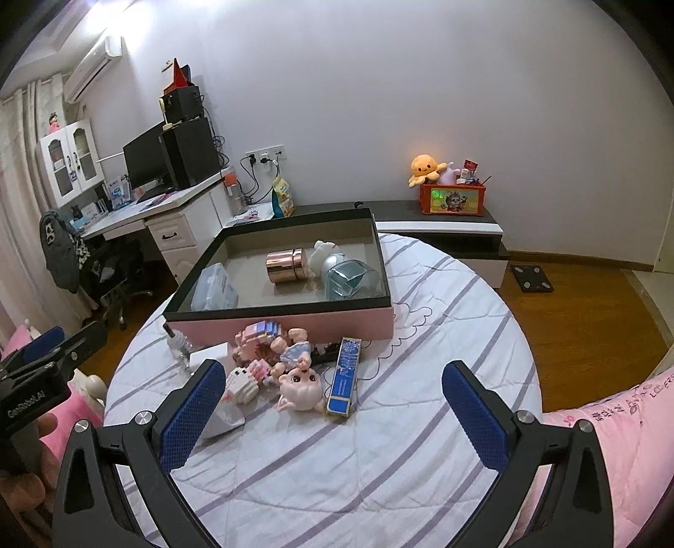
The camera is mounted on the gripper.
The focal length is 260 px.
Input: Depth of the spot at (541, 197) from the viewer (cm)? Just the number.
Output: 114
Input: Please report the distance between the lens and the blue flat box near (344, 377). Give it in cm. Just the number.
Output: 23
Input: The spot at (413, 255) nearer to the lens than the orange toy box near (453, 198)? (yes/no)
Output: Yes.
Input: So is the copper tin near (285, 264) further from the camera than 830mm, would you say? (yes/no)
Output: No.
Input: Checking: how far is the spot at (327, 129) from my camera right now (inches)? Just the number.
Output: 47
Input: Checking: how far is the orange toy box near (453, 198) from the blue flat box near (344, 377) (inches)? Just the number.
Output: 46
